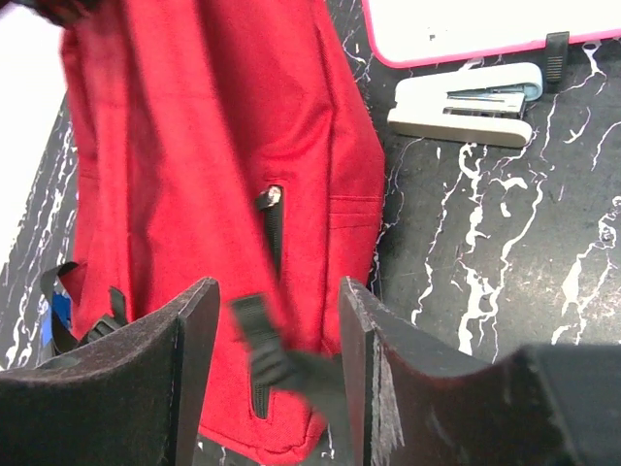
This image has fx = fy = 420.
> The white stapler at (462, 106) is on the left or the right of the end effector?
The white stapler at (462, 106)? right.
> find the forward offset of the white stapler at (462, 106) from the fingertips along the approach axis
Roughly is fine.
Close to 0.19 m.
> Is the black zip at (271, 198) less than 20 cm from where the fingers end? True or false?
true
